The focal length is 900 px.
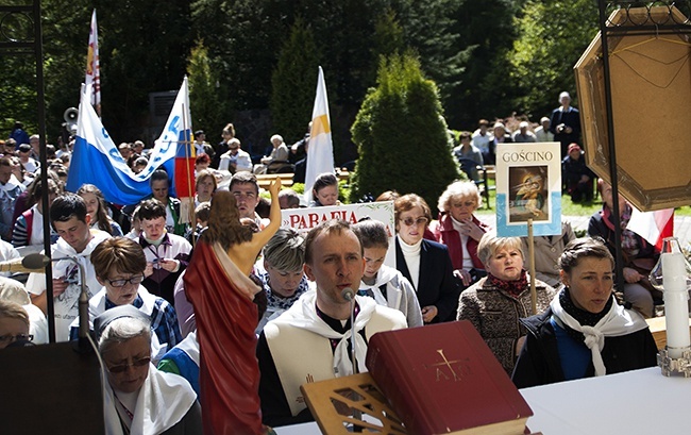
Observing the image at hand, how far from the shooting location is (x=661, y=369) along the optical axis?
289cm

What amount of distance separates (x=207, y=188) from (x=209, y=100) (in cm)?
1908

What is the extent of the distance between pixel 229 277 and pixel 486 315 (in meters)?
2.72

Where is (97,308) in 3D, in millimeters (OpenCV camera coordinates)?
(-1152, 424, 4195)

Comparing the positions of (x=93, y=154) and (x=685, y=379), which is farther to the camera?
(x=93, y=154)

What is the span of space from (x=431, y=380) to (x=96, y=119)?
6076mm

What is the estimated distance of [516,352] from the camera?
14.9 feet

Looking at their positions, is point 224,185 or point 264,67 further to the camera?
point 264,67

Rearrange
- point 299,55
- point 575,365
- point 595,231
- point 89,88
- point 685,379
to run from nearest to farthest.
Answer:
1. point 685,379
2. point 575,365
3. point 595,231
4. point 89,88
5. point 299,55

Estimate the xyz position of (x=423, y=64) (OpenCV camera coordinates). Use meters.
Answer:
(2.76, -5.42, 32.00)

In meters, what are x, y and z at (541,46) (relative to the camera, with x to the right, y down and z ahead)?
(7.19, -6.27, 33.16)

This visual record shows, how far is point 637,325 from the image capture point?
341cm

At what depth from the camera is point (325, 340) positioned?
305 centimetres

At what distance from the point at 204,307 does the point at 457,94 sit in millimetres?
35237

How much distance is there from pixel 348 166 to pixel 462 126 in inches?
619

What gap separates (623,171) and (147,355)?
2.36 meters

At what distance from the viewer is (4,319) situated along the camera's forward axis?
3.16 metres

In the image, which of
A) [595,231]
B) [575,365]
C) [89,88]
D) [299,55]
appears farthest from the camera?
[299,55]

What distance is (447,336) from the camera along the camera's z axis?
2262 millimetres

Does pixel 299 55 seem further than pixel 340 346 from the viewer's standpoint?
Yes

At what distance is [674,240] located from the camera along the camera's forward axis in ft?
9.48

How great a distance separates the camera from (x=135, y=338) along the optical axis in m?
2.82

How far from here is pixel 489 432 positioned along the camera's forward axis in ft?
6.77
